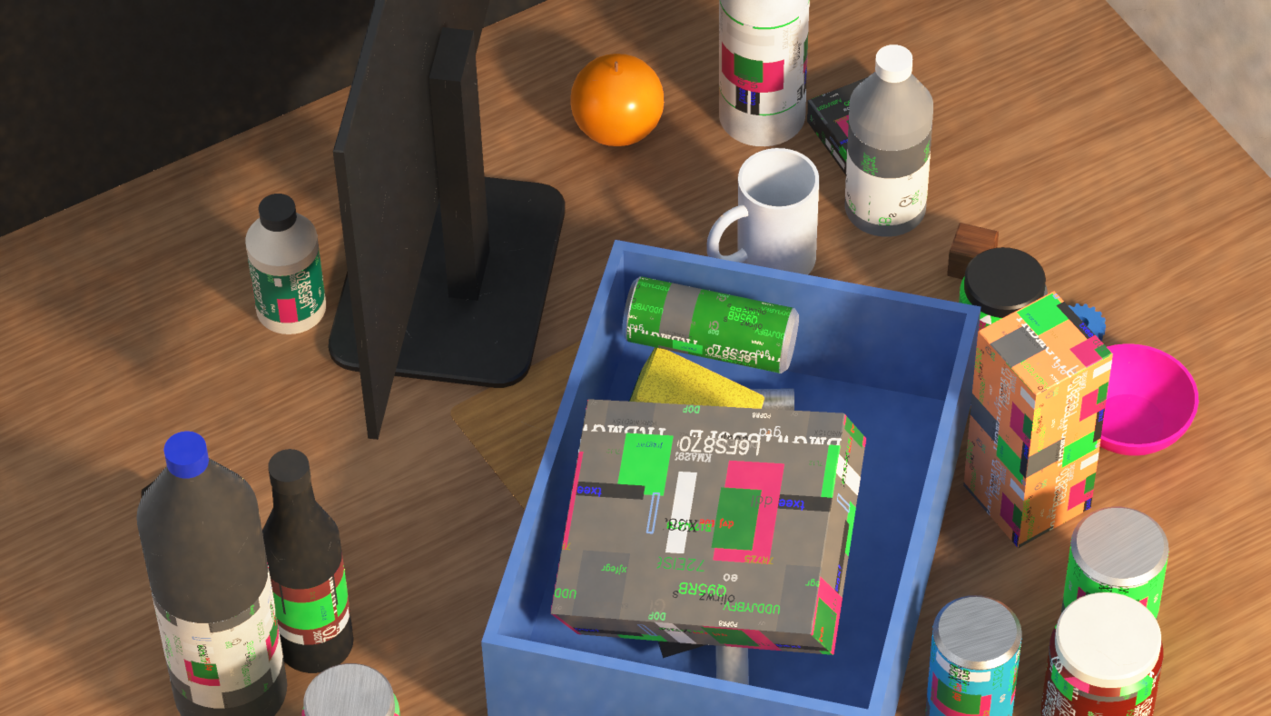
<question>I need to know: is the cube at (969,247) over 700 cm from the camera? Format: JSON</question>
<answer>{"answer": false}</answer>
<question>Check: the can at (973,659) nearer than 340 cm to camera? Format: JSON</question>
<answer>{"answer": true}</answer>
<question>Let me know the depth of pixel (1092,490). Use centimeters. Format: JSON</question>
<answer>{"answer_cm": 288}</answer>
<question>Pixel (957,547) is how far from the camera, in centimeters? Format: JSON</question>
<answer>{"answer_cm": 288}</answer>
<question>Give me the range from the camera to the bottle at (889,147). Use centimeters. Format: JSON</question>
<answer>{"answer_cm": 299}</answer>
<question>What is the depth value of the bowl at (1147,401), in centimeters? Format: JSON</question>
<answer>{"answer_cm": 296}</answer>
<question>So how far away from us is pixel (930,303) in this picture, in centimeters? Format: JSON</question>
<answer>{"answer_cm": 287}</answer>
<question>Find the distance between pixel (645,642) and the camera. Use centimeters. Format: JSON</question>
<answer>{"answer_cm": 282}</answer>
